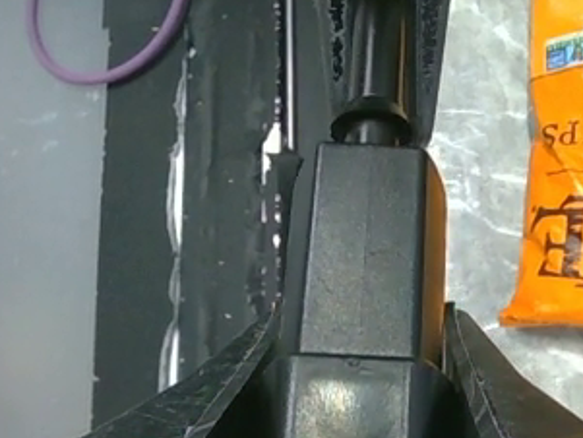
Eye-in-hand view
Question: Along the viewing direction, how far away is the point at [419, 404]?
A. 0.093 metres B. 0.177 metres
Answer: A

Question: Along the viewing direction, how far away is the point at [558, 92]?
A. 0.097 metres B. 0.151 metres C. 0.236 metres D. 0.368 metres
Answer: D

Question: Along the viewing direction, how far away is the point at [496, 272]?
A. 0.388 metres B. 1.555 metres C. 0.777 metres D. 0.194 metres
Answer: A

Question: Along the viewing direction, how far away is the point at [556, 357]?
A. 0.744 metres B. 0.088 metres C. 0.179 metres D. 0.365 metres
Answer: D

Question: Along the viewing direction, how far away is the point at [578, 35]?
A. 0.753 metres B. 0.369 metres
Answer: B

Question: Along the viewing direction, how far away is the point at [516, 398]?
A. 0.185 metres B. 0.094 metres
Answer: B

